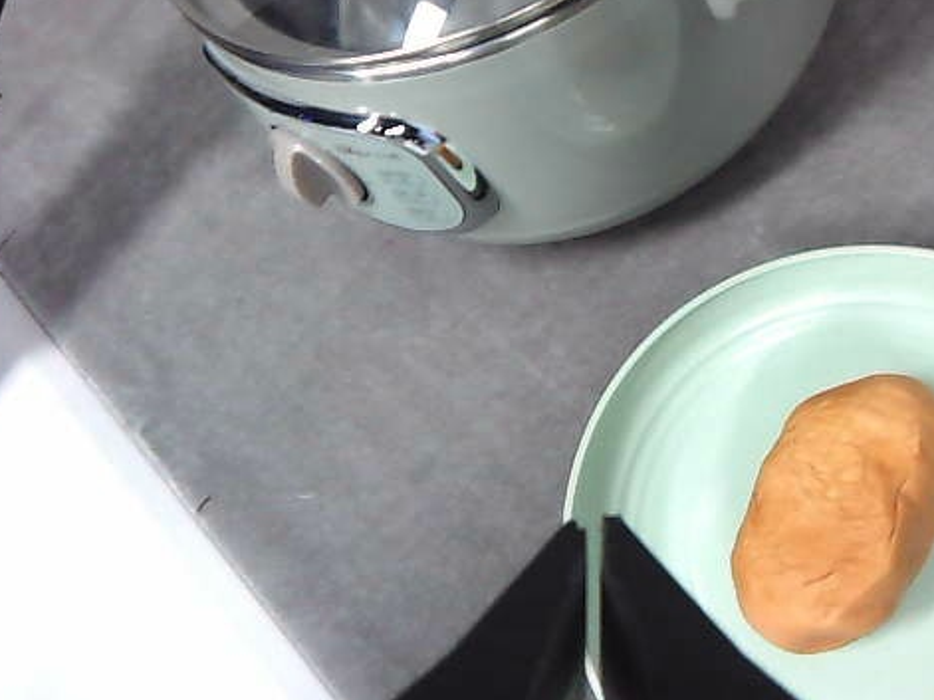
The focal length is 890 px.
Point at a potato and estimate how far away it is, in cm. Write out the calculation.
Location: (861, 470)
Endpoints: (777, 645), (910, 379)
Apparent size = sqrt((910 - 777)**2 + (645 - 379)**2) = 297 px
Real size ~ 9.1 cm
Distance = focal length * real size / apparent size = 890 * 9.1 / 297 = 27.3 cm
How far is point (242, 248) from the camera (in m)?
0.441
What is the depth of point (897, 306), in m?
0.321
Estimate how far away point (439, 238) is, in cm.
40.7
